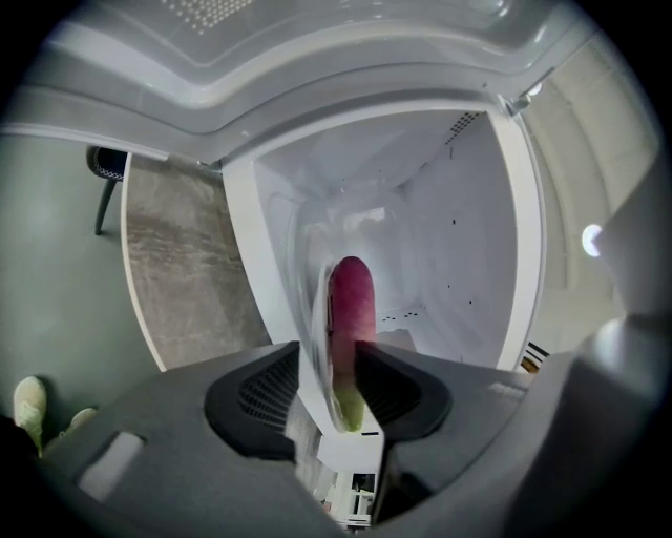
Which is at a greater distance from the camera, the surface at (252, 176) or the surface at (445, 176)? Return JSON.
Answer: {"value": "surface at (445, 176)"}
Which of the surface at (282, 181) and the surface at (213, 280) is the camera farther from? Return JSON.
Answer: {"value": "surface at (282, 181)"}
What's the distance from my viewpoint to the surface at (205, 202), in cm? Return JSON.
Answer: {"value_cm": 9.8}
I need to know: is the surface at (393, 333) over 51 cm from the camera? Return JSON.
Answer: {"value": false}
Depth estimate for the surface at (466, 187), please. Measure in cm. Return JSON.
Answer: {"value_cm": 12.5}
